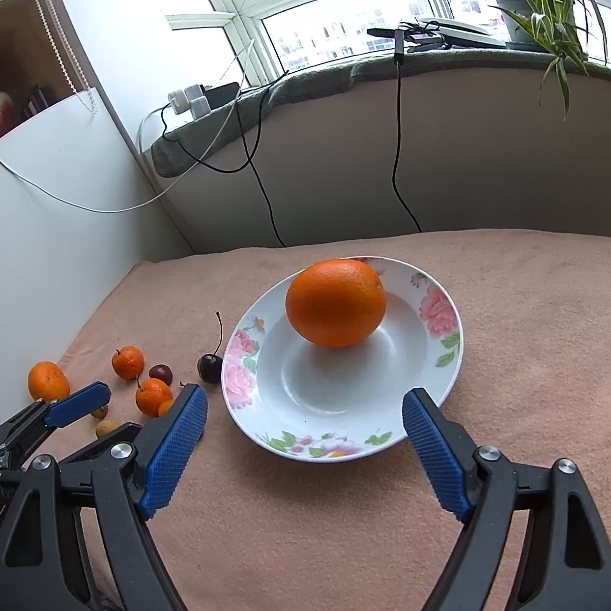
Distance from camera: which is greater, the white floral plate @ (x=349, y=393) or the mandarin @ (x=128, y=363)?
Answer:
mandarin
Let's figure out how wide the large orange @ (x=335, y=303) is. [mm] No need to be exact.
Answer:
74
